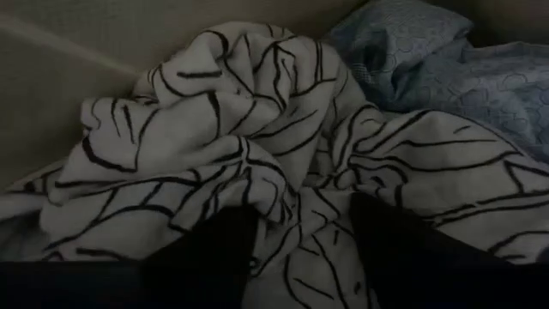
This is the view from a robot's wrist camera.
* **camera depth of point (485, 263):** 5.4 cm
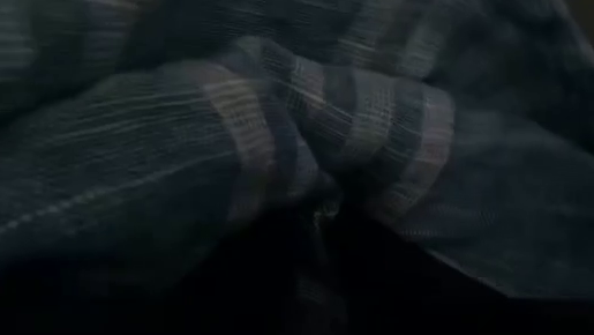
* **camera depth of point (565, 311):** 3.8 cm
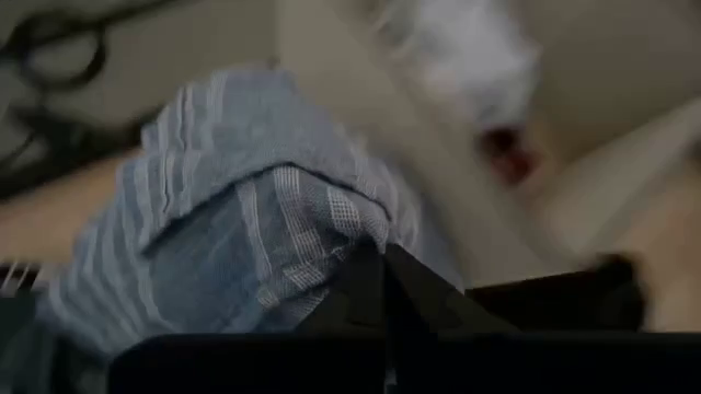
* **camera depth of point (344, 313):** 6.5 cm
